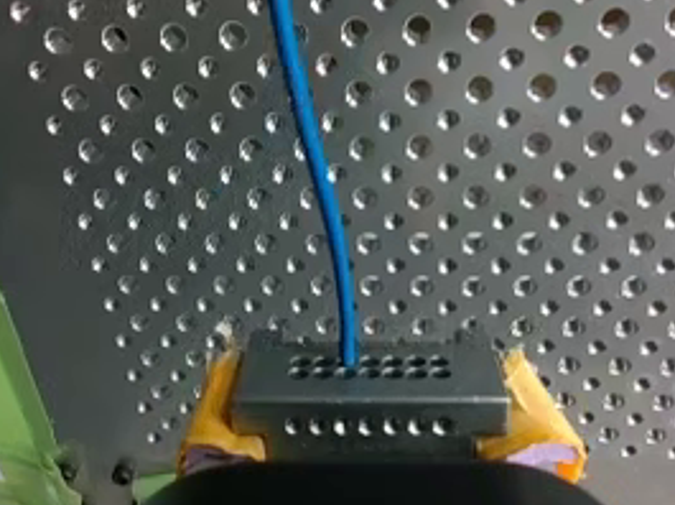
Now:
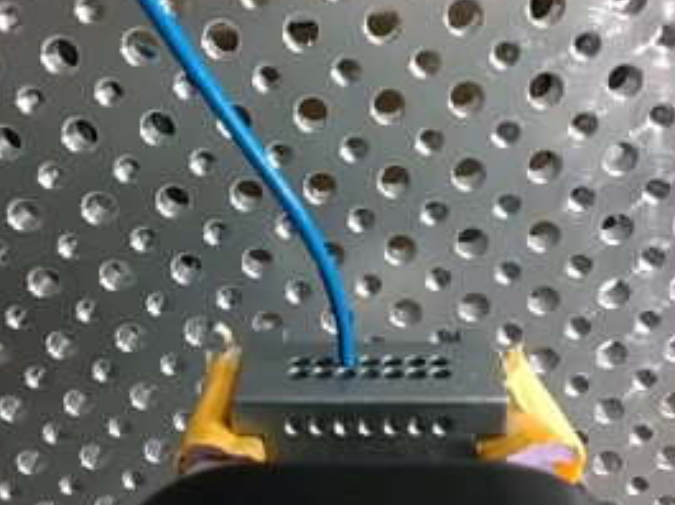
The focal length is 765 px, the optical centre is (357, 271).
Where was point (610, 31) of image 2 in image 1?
out of view
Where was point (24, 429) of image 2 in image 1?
[249, 118]
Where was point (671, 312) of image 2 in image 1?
out of view
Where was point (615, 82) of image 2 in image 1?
out of view
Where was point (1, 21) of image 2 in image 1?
out of view
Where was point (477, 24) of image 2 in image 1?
out of view
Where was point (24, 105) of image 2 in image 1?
out of view
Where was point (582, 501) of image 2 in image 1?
on the gripper
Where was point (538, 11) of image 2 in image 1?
out of view
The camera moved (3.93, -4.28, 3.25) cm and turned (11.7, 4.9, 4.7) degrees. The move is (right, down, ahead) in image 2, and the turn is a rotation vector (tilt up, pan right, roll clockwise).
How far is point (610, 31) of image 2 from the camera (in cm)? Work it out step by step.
Match in image 1: out of view, so can't triangulate
Depth by eye ≈ 19.2 cm
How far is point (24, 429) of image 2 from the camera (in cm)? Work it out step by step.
Match in image 1: (249, 118)
Lens distortion: small
Without the rotation = (249, 118) rotated by (-11.7, -4.9, -4.7) degrees = (178, 287)
Disparity in x = 178 - 24 = 154 px
Pixels from centre = 178 - 357 = -179 px
Depth = (focal length * move right - pixels from centre * move ahead) / disparity = (765 * 3.93 - (-179) * 3.25) / 154 = (3006.45 - (-581.75)) / 154 = 3588.2 / 154 = 23.3 cm
